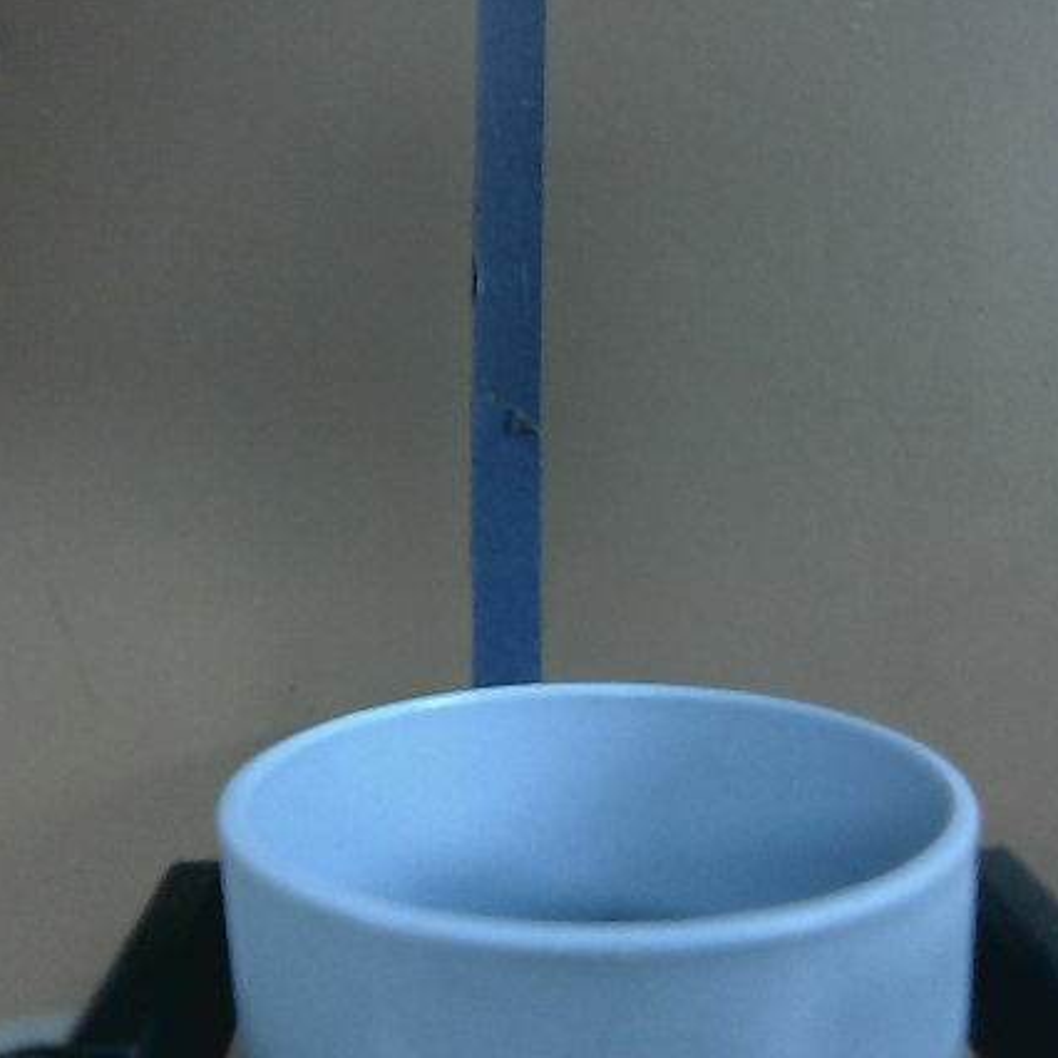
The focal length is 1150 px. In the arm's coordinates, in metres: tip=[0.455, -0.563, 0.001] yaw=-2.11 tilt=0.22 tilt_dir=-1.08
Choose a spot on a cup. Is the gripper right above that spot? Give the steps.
Cup: pixel (517, 870)
Spot straight below the gripper: (583, 881)
Offset right in the image ≈ -0.010 m
Offset up in the image ≈ 0.002 m
Image right, in the arm's axes = (cos(yaw), sin(yaw)) = (cos(-2.11), sin(-2.11)) = (-0.513, -0.858)
Image up, in the arm's axes = (-sin(yaw), cos(yaw)) = (0.858, -0.513)
Move = offset right × image right + offset up × image up = -0.010 × (-0.513, -0.858) + 0.002 × (0.858, -0.513) = (0.007, 0.008) m
New position = tip + move = (0.455, -0.563) + (0.007, 0.008) = (0.462, -0.555) m
Distance to move = √(0.007² + 0.008²) = 0.011 m
Lined up (within 0.02 m)? 0.011 < 0.02, so yes
